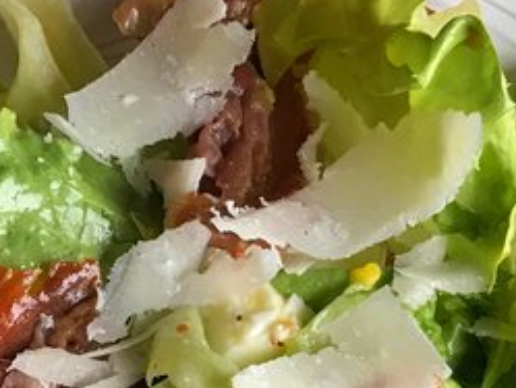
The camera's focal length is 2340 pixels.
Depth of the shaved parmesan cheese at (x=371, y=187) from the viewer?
About 479 millimeters.
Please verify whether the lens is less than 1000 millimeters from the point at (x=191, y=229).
Yes.
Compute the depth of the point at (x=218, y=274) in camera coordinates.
About 478 millimeters.
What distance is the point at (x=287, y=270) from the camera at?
About 489 millimeters.
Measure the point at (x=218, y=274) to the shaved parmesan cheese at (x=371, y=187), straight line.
About 36 millimeters.
